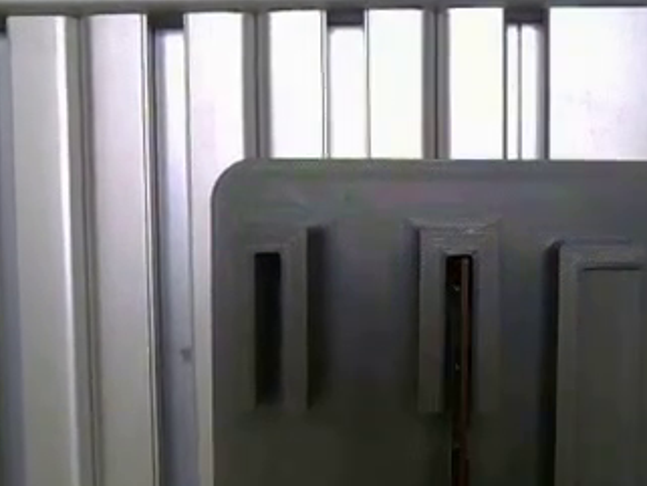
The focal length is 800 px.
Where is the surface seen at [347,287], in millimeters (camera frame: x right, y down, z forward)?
(5, 10, 169)

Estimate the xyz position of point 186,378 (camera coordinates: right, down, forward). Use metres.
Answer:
(-0.031, 0.031, 0.183)

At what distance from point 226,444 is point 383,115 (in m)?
0.080

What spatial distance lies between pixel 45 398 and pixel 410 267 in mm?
89

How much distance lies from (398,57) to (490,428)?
8.3 centimetres

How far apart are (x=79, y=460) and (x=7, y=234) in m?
0.054

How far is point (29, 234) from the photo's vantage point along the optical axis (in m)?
0.186

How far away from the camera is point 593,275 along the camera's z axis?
0.518 ft

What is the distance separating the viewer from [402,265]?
0.168 metres

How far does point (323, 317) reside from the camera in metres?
0.169

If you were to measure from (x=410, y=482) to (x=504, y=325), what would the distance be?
0.130 ft

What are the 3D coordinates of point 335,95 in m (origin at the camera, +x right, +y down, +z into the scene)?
(0.003, -0.032, 0.180)

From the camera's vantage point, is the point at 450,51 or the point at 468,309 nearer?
the point at 468,309

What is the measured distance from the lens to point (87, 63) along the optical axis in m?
0.185

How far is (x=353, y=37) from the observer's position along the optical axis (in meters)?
0.180

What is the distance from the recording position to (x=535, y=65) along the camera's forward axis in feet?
0.577

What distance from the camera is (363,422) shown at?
16.9 centimetres

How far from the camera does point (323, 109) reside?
17.9cm

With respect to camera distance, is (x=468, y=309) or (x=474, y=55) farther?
(x=474, y=55)

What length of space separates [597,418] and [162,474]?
98mm
